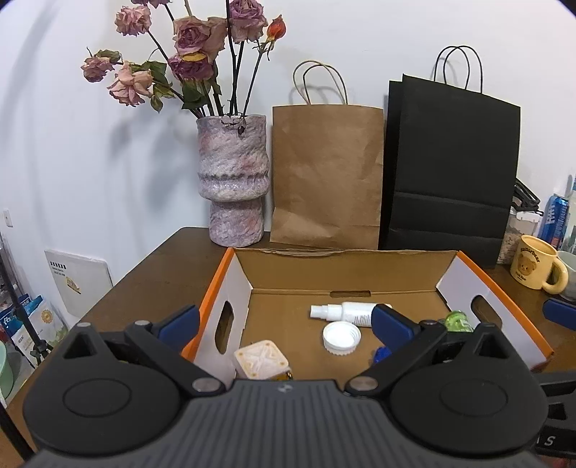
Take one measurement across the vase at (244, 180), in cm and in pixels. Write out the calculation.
Actual size ≈ 12.8 cm
Opposite edges: (199, 182), (269, 180)
Size in pixels = √((269 - 199)² + (182 - 180)²) = 70 px
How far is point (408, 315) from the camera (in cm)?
32.3
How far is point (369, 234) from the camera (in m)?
0.48
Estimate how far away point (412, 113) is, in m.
0.37
